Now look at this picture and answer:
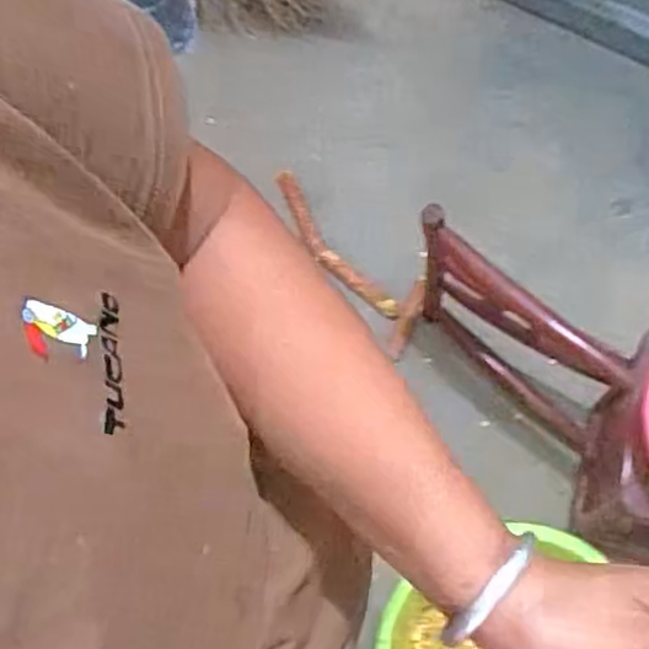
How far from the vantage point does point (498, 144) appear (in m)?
1.535

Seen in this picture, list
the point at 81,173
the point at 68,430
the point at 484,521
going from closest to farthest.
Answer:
the point at 68,430
the point at 81,173
the point at 484,521

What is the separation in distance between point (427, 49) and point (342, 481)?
4.705 feet

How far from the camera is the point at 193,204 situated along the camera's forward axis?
355 mm

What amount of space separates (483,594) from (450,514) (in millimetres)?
36

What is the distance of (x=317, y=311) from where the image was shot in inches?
14.46

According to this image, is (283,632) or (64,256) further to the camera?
(283,632)

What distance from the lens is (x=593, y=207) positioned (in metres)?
1.499

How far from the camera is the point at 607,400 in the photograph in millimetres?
1316

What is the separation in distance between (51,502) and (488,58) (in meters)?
1.570

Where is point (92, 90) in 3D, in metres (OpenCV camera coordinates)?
(-0.077, -0.080, 0.285)

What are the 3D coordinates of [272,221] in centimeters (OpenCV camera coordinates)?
(-2.2, -4.7, 36.9)

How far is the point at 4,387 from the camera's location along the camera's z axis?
0.211 meters

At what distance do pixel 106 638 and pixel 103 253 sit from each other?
115 mm

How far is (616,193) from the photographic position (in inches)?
59.16

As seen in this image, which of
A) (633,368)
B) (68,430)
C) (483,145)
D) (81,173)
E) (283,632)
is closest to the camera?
(68,430)

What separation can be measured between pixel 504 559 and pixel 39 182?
0.749ft

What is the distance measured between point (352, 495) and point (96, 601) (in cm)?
15.1

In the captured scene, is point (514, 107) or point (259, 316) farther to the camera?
point (514, 107)

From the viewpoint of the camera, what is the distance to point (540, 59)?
1.602 m

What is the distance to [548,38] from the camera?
5.308 ft

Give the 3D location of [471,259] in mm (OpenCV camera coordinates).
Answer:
(217, -94, 1137)
